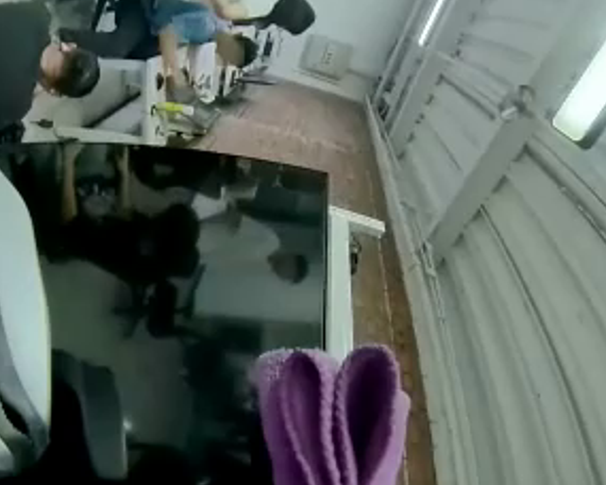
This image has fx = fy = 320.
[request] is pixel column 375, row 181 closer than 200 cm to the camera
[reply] no
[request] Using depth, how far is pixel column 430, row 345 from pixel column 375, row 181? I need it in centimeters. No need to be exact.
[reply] Close to 190 cm.
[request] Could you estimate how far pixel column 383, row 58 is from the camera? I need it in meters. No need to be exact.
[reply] Close to 4.94 m.
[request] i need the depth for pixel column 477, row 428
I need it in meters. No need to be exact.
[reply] About 1.32 m from the camera.
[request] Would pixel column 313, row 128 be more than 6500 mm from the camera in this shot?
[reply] no
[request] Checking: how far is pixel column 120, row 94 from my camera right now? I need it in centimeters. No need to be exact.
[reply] Its depth is about 291 cm.
